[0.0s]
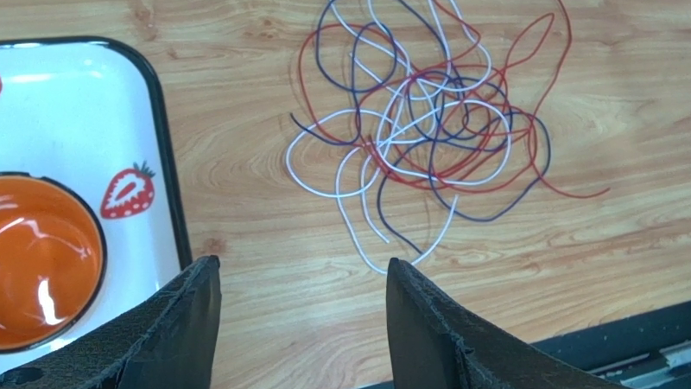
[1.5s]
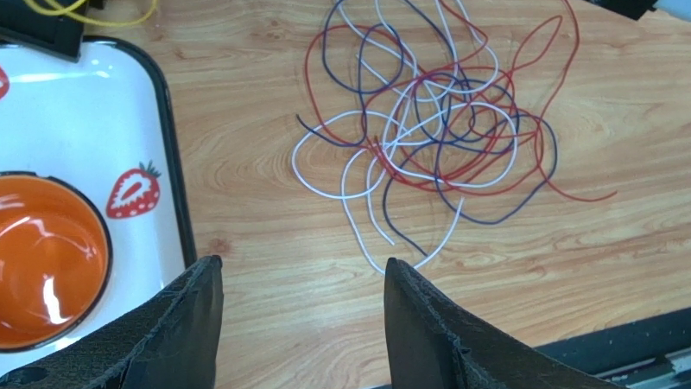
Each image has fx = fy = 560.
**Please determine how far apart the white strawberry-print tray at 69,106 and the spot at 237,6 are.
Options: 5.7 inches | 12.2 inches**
5.7 inches

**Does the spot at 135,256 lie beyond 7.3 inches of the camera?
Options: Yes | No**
Yes

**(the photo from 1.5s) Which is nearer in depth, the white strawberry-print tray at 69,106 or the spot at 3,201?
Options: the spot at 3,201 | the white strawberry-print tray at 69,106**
the spot at 3,201

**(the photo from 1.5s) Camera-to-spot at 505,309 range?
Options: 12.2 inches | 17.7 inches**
17.7 inches

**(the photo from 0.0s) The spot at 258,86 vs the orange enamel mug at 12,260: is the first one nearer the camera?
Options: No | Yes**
No

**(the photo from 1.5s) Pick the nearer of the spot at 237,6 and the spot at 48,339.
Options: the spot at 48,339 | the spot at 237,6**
the spot at 48,339

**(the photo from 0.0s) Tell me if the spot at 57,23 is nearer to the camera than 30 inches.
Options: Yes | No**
Yes

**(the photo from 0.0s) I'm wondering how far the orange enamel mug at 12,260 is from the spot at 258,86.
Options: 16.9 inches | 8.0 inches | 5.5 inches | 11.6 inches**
8.0 inches

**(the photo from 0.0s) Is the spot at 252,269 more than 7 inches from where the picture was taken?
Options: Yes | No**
Yes

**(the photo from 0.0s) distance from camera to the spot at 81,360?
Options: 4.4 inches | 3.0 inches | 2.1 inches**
3.0 inches

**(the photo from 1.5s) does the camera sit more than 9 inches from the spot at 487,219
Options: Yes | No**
Yes

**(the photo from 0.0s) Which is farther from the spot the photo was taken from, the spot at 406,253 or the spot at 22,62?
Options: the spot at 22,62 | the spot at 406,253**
the spot at 406,253

